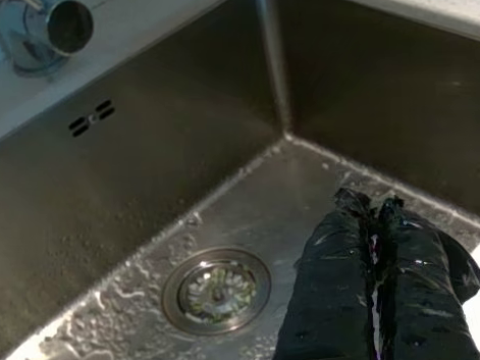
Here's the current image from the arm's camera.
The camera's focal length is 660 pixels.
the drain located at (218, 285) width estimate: 11.6cm
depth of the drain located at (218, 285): 71.8cm
